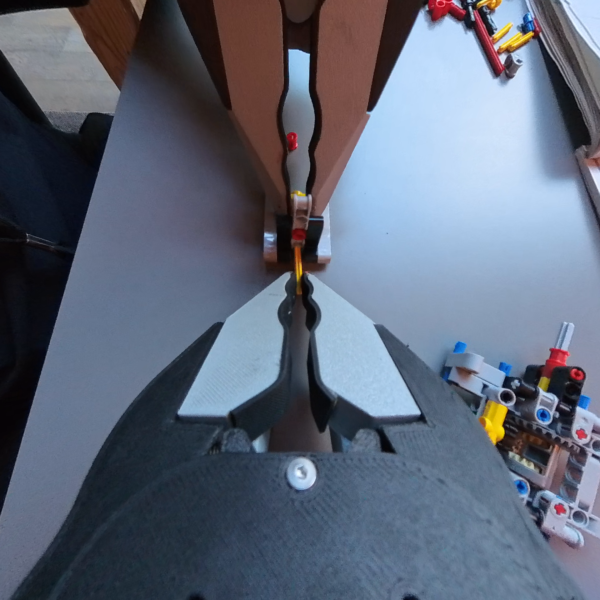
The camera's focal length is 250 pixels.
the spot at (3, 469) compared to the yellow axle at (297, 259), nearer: the yellow axle at (297, 259)
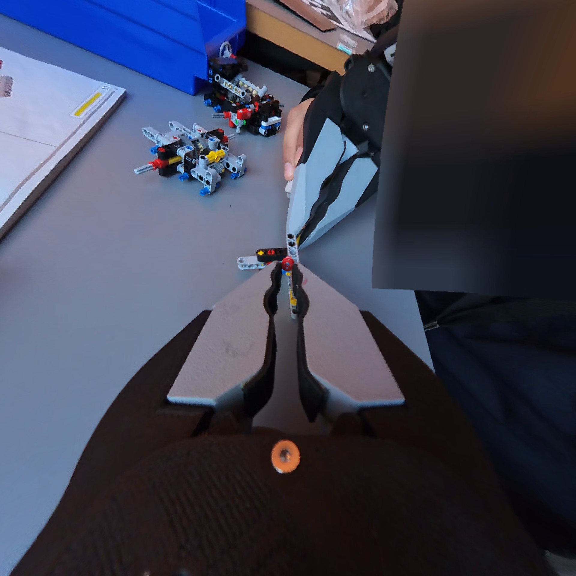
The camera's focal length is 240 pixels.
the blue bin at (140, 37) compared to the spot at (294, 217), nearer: the spot at (294, 217)
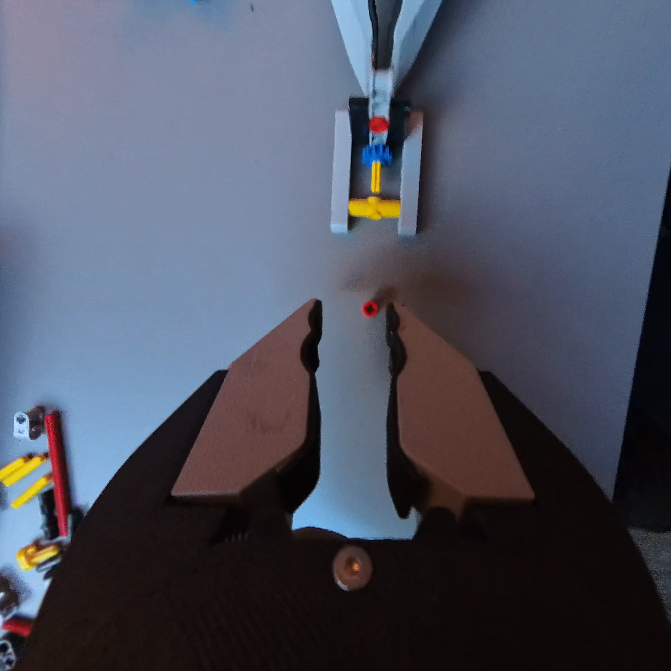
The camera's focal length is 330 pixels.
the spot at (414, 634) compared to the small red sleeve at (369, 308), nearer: the spot at (414, 634)
